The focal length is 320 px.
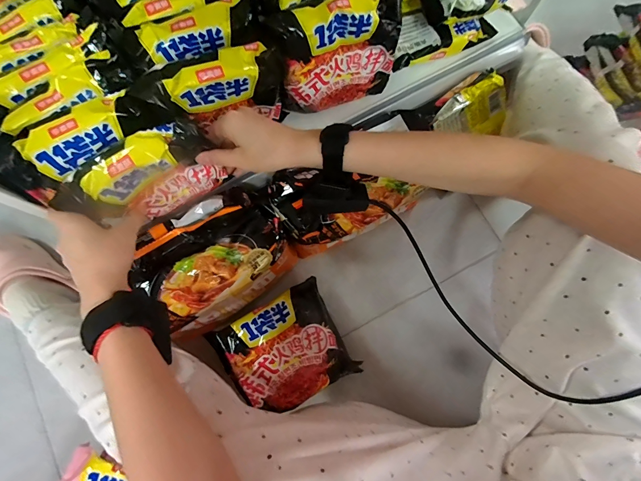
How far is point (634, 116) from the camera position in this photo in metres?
0.619

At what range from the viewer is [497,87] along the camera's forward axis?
0.511m

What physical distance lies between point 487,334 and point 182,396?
18.47 inches

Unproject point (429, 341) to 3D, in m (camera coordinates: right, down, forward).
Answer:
(0.183, 0.171, 0.546)

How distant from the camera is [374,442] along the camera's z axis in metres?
0.346

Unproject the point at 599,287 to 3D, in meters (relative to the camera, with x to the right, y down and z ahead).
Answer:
(0.257, 0.043, 0.299)

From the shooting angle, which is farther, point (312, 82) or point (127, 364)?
point (312, 82)

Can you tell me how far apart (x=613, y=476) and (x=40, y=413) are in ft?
2.518

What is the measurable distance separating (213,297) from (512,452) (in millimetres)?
418

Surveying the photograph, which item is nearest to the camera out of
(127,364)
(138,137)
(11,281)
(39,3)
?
(127,364)

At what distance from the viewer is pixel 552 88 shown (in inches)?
16.63

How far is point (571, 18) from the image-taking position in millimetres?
722

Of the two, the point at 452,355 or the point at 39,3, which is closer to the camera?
the point at 39,3

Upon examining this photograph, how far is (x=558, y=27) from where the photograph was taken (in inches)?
29.77

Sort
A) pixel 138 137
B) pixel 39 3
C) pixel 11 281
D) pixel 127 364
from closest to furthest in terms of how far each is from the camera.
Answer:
pixel 127 364
pixel 138 137
pixel 39 3
pixel 11 281

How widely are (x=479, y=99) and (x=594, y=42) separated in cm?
30.7

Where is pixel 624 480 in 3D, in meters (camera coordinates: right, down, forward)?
(0.307, 0.242, 0.327)

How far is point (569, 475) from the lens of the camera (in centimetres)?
33.7

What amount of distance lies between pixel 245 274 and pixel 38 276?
0.324 m

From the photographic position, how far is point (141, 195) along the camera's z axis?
37.1 centimetres

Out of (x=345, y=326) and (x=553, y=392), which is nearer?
(x=553, y=392)

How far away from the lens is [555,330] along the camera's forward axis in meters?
0.345

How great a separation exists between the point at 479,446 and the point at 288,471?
252 mm
